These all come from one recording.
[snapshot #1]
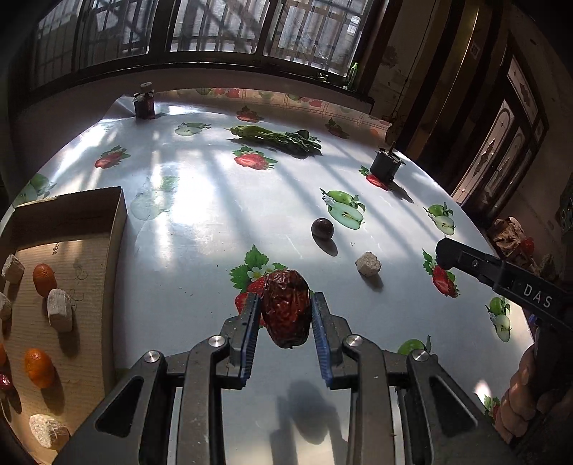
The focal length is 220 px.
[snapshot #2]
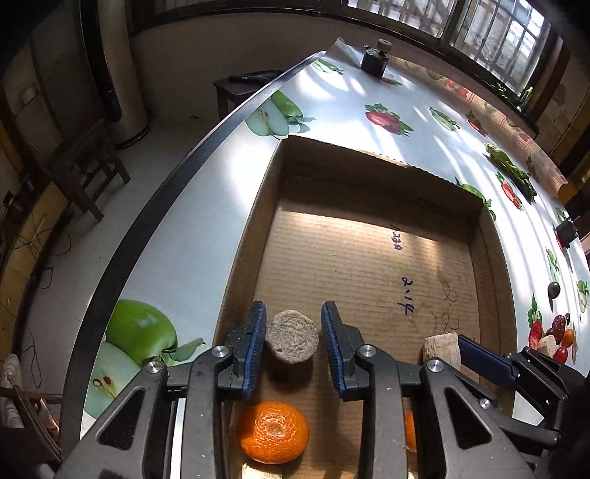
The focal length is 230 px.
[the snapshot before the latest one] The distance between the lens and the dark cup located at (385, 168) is 427 mm.
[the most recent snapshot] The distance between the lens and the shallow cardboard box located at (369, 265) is 153 mm.
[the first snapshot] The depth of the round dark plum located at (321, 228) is 251 mm.
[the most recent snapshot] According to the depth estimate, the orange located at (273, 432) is 78 mm from the camera.
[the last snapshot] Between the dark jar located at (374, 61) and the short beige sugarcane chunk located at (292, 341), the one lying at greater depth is the dark jar.
